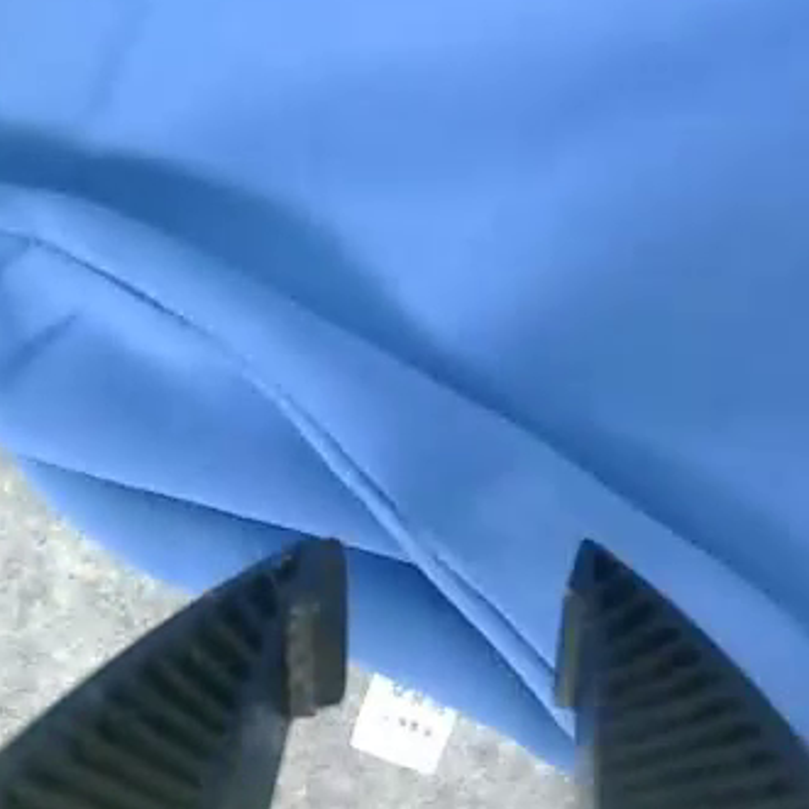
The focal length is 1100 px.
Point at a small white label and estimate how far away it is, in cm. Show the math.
Location: (406, 727)
Edges: (360, 709), (443, 744)
Size in pixels = √((443 - 360)² + (744 - 709)²) = 90 px
Physical size ≈ 1.6 cm
Depth = focal length · physical size / size in pixels = 1100 · 1.6 / 90 = 19.6 cm
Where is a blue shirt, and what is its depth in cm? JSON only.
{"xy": [426, 174], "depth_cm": 14.5}
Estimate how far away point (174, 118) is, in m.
0.143
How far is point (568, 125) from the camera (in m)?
0.141
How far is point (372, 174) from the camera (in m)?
0.145
